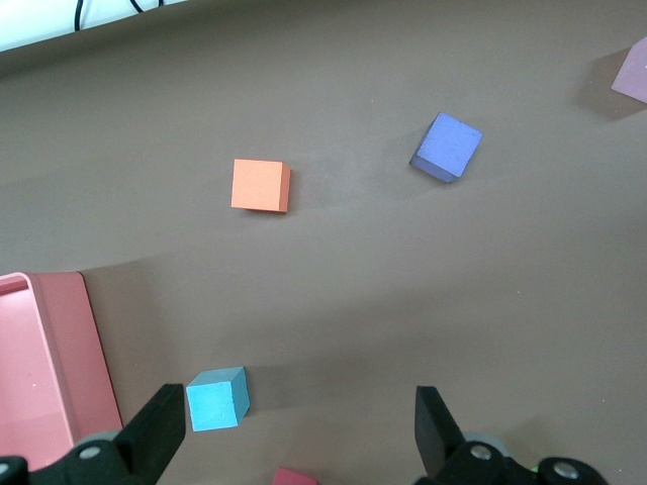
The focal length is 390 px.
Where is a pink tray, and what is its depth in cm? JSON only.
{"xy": [73, 409], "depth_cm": 47.9}
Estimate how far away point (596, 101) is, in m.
0.508
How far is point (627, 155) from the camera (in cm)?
50.9
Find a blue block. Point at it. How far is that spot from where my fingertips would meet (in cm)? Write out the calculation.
Where the fingertips would meet: at (302, 394), depth ≈ 16.4 cm
Blue block: at (450, 141), depth ≈ 46.5 cm
Forward = object depth - fingertip depth = 46.5 - 16.4 = 30.1 cm
Right of the fingertips ≈ 15.8 cm
Down from the fingertips ≈ -18.7 cm
Distance = sqrt(forward^2 + right^2 + down^2) = sqrt(30.1^2 + 15.8^2 + (-18.7)^2) = 38.8 cm
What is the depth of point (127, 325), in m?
0.566
